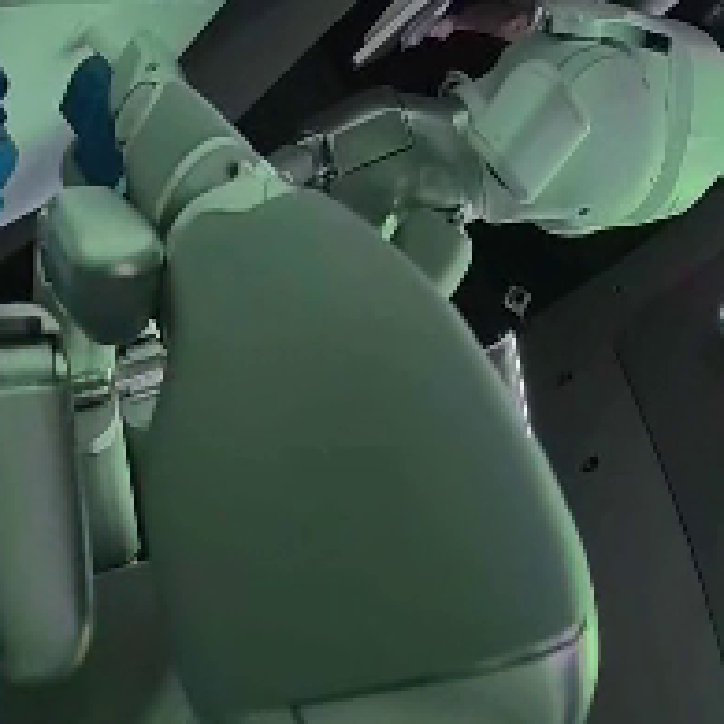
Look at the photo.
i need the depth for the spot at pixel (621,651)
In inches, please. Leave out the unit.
57.9
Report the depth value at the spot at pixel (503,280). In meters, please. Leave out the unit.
3.022
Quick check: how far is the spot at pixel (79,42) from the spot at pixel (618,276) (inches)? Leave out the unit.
119.8
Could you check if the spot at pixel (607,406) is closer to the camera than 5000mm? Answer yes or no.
yes
